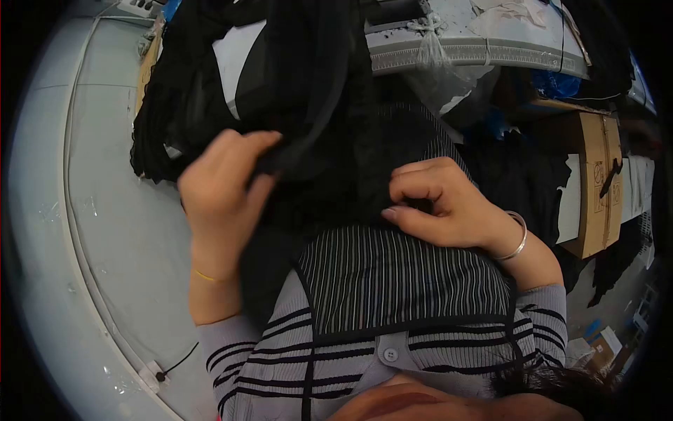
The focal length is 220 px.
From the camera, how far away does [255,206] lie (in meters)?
0.182

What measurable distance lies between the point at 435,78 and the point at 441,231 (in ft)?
0.899

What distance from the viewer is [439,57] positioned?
24.1 centimetres

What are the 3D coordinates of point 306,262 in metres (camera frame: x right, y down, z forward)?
(-0.037, 0.062, 0.246)

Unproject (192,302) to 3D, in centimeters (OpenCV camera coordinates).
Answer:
(-21.7, 13.9, 24.5)

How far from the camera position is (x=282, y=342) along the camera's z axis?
0.196 meters

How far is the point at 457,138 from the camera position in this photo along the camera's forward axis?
2.323 feet

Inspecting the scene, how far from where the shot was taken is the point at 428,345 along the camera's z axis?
14.5cm

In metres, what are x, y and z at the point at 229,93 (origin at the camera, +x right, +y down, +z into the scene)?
(-0.204, -0.216, 0.326)

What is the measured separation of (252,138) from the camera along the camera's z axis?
15.4 centimetres

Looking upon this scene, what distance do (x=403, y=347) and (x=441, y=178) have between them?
0.147 metres

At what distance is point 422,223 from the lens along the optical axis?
7.07 inches

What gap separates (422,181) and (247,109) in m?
0.328

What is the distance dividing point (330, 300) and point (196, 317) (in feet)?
0.785

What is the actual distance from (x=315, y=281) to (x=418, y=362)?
13.3 cm

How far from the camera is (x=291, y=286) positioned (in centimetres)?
24.5

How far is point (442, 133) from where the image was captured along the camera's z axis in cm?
40.9
